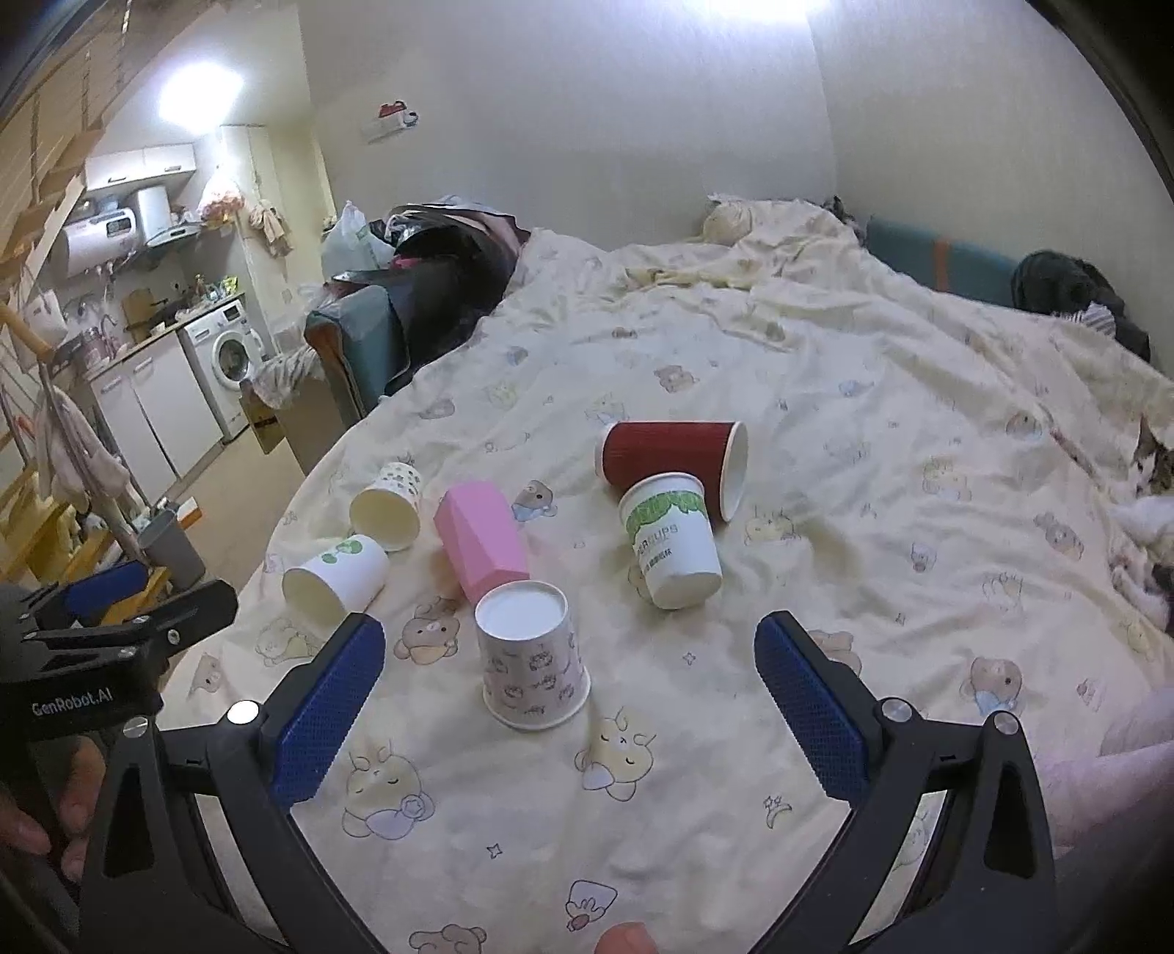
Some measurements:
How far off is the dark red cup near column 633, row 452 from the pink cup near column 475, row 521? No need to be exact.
approximately 15 cm
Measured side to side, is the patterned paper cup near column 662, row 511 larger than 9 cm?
no
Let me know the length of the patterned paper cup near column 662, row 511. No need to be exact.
approximately 10 cm
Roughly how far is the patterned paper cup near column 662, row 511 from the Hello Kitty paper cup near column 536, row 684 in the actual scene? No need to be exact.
approximately 15 cm
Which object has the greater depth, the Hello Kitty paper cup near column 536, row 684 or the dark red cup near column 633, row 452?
the dark red cup
